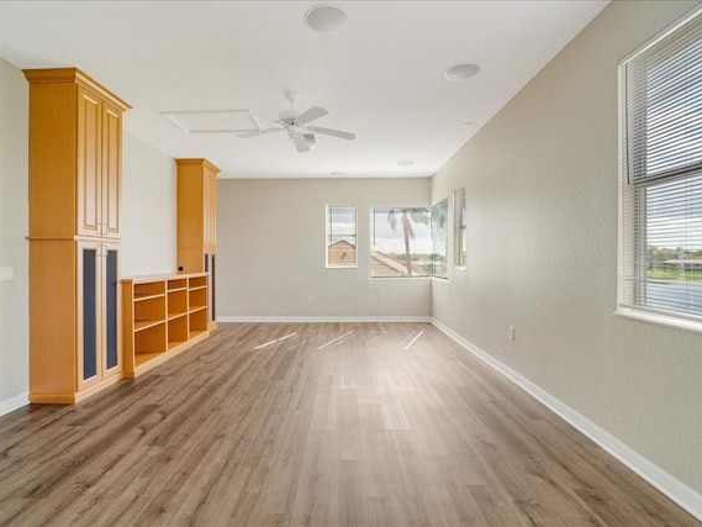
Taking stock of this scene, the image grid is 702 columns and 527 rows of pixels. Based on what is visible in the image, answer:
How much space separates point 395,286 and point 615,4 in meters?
5.27

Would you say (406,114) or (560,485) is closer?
(560,485)

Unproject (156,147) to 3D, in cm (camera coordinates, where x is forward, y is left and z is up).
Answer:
(492, 267, 159)

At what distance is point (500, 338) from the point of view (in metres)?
3.88

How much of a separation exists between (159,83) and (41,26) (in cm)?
87

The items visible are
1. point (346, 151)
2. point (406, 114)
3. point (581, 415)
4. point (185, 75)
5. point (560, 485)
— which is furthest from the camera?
point (346, 151)

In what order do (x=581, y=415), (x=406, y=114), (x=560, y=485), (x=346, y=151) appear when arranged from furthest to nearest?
(x=346, y=151), (x=406, y=114), (x=581, y=415), (x=560, y=485)

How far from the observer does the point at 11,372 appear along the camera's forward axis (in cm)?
277

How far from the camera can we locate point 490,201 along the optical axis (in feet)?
13.6

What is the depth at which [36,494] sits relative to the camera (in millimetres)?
1772

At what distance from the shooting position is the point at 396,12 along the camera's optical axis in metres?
2.29

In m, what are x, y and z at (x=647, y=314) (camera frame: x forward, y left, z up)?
(2.06, -1.61, -0.28)

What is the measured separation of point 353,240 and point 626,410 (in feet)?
17.6

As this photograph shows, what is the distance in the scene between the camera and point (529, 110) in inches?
127

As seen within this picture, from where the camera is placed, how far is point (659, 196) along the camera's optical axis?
6.59ft

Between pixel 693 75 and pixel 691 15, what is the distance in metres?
0.27

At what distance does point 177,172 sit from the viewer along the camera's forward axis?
5542 millimetres

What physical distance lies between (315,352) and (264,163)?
3092 millimetres

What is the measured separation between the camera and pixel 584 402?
2504 mm

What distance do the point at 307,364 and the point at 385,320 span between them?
10.2 feet

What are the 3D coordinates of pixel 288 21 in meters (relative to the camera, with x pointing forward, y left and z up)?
(2.35, 0.41, 1.56)

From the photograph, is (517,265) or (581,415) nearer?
(581,415)
